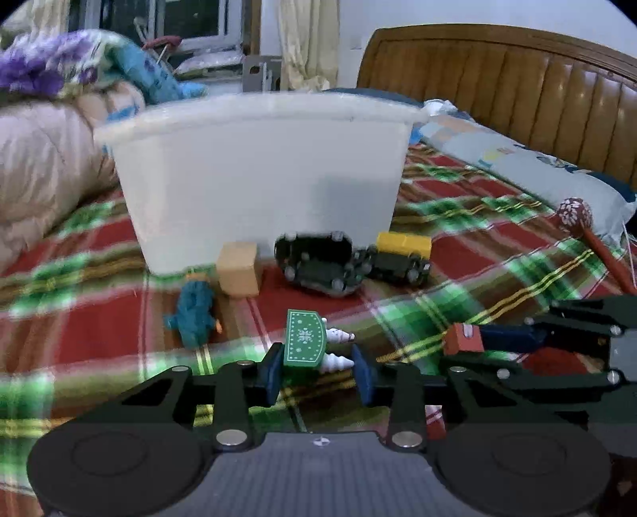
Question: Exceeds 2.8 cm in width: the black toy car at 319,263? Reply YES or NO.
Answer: YES.

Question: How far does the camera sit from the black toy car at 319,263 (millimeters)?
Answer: Its depth is about 233 mm.

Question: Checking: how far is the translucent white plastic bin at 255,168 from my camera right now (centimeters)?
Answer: That's 20.6 cm.

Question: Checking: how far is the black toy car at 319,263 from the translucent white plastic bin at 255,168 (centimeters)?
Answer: Somewhere around 8.9 cm.

